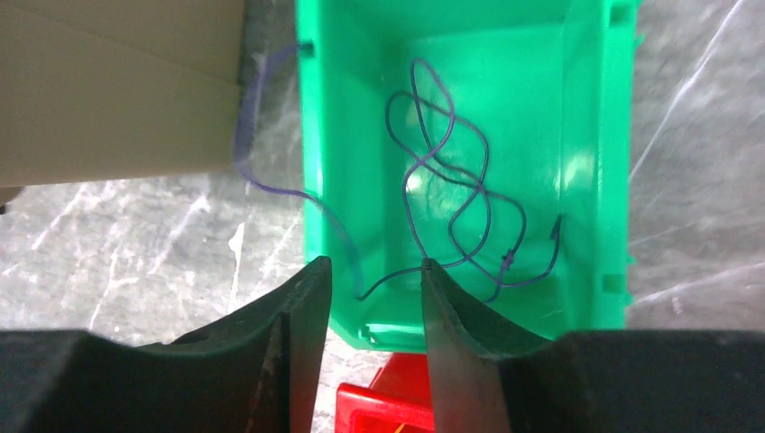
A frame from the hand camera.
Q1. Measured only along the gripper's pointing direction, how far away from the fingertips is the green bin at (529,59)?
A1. Approximately 4.4 in.

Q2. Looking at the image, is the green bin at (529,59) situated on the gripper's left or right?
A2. Right.

